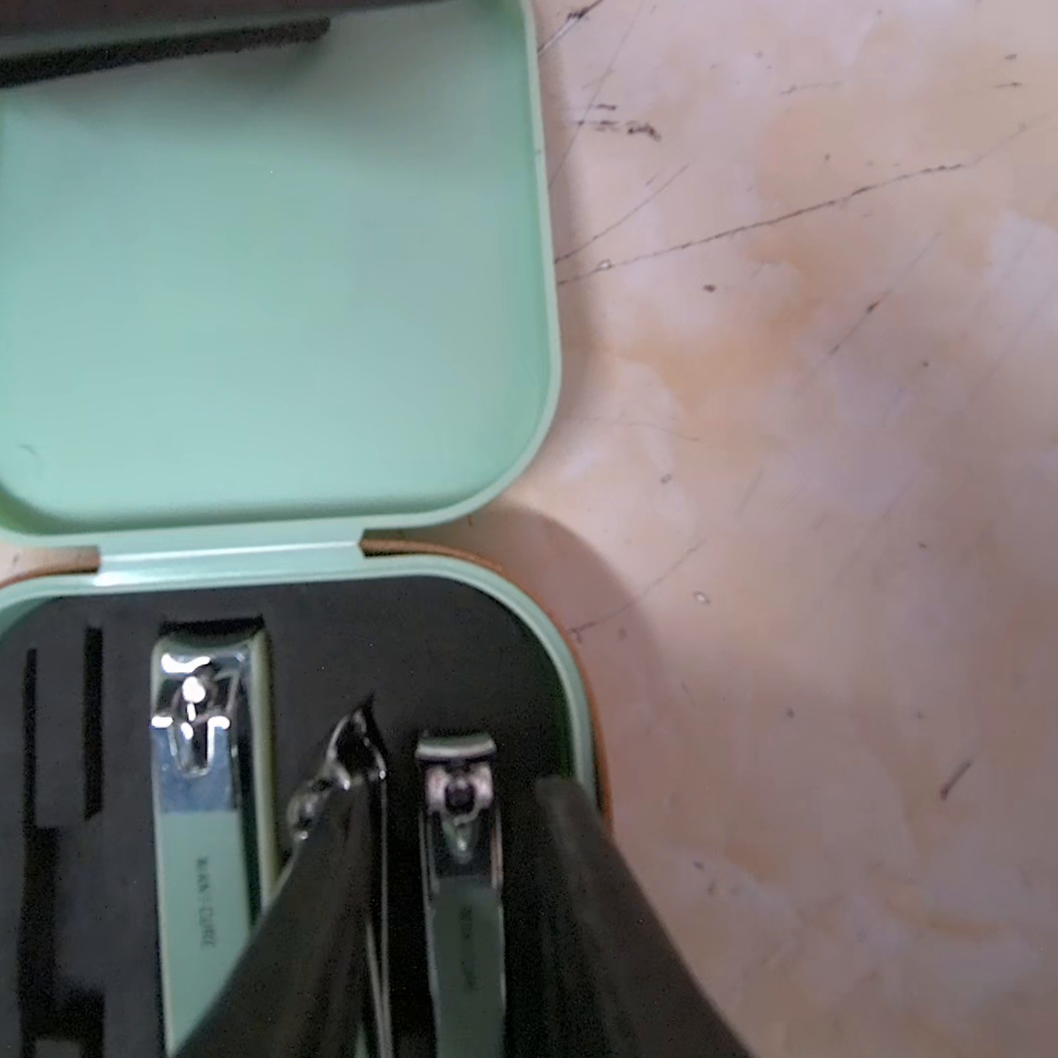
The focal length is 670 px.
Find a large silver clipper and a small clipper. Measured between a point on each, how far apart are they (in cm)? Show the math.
Large silver clipper: pixel (204, 807), depth ≈ 10.6 cm
Small clipper: pixel (460, 869), depth ≈ 10.6 cm
Difference in the image plane ≈ 4.2 cm
Depth difference = 10.6 - 10.6 = 0.0 cm
Total distance = √(difference in the image plane² + depth difference²) = √(4.2² + 0.0²) = 4.2 cm
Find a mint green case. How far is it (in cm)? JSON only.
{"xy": [249, 290], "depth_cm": 12.0}
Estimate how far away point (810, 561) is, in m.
0.120
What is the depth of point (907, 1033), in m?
0.111
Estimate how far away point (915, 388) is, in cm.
12.2
